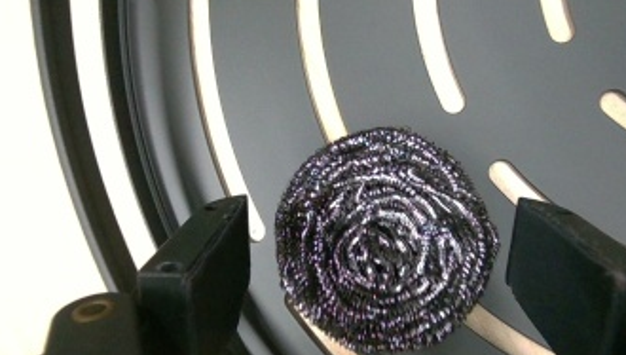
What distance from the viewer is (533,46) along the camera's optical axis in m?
0.132

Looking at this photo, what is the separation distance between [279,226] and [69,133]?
69 millimetres

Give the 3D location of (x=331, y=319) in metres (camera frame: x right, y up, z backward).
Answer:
(0.005, -0.037, -0.106)

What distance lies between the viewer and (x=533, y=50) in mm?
132

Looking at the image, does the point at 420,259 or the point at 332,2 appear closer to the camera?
the point at 420,259

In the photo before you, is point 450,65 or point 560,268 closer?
point 560,268

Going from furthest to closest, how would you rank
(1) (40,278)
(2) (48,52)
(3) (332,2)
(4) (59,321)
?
(1) (40,278), (3) (332,2), (2) (48,52), (4) (59,321)

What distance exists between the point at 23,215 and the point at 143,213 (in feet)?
0.173

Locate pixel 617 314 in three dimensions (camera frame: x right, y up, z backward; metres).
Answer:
(0.048, -0.022, -0.061)

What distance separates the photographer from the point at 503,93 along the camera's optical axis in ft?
0.439

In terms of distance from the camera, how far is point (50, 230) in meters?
0.166

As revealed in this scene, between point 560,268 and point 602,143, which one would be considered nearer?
point 560,268

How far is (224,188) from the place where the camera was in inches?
5.95

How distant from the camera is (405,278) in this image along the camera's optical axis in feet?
0.325

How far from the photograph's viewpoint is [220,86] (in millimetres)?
153

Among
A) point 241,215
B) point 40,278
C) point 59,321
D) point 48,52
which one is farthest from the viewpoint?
point 40,278

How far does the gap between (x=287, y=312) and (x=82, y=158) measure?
81 mm

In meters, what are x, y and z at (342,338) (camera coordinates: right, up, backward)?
(0.008, -0.042, -0.106)

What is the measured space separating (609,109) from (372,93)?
0.251 ft

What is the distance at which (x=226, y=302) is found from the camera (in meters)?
0.083

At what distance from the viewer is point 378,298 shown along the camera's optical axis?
0.101 m

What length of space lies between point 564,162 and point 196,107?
0.420 feet

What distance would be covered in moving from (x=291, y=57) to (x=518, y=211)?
0.304 feet
